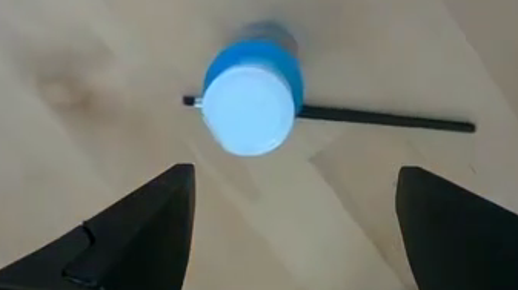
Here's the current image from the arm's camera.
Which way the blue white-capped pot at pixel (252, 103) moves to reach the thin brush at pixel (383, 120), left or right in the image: right.
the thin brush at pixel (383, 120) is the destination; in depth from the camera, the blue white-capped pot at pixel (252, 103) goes farther
